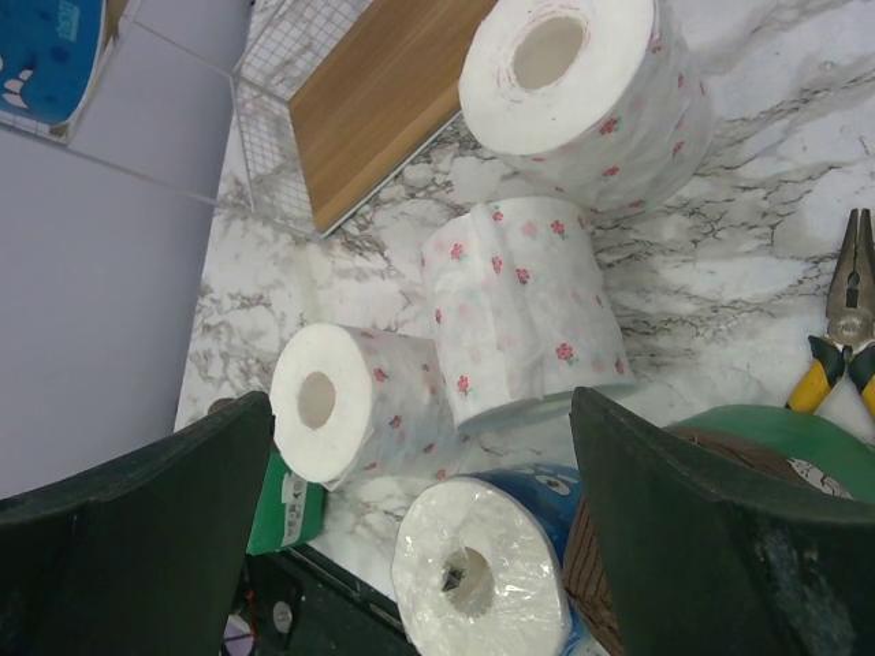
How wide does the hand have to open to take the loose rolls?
Around 10.1 cm
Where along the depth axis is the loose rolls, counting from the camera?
Around 28.3 cm
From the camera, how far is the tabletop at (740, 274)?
Around 30.9 cm
